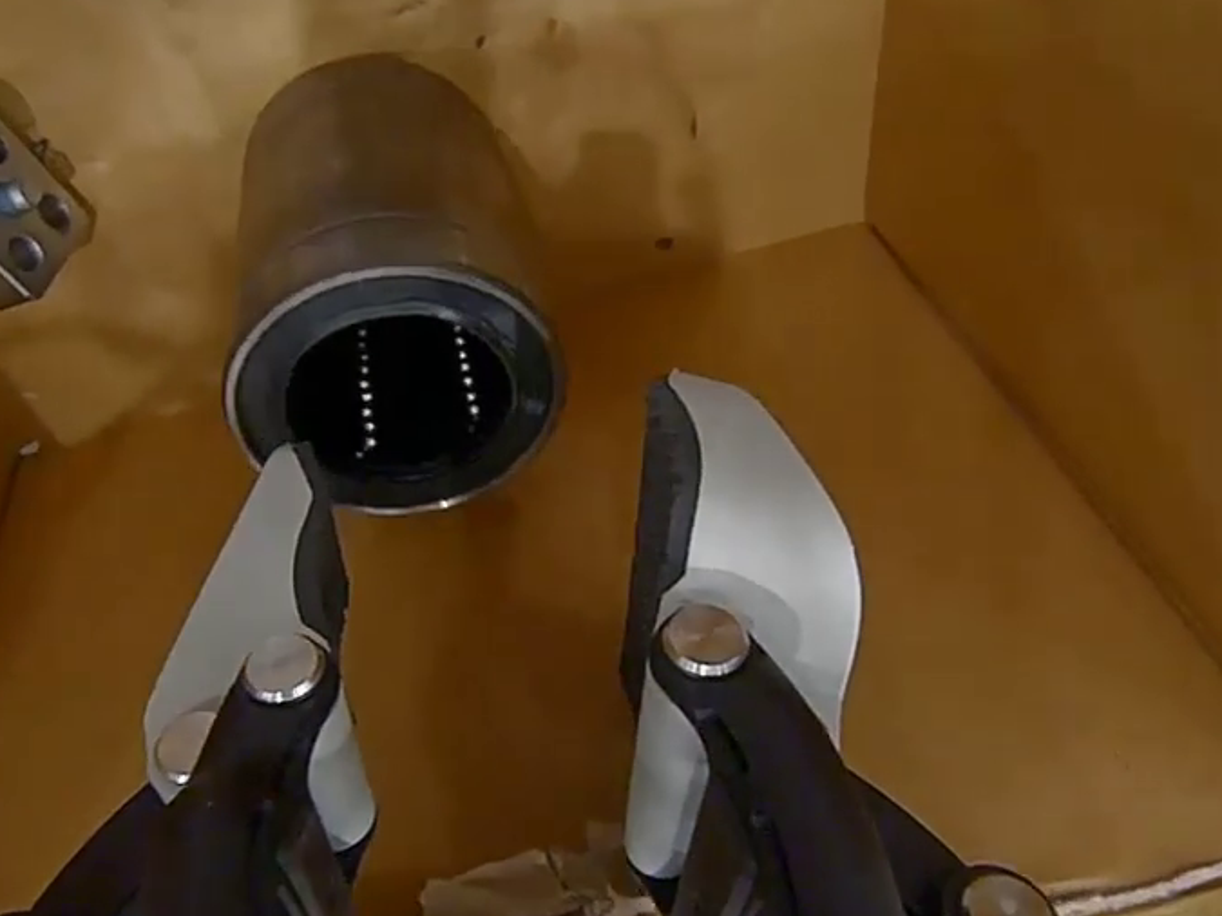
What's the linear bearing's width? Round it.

5 cm.

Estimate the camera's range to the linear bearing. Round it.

13 cm.

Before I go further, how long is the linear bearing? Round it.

8 cm.

